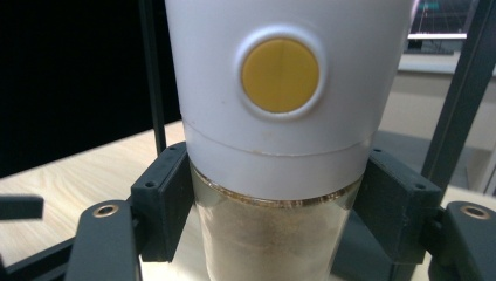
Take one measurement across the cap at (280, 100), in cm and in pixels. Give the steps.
True size ~ 5.1 cm
Opposite edges: (179, 100), (385, 100)
Size in the image = 385 - 179 = 206 px
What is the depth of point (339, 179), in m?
0.066
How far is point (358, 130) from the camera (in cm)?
6.0
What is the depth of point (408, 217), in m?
0.071
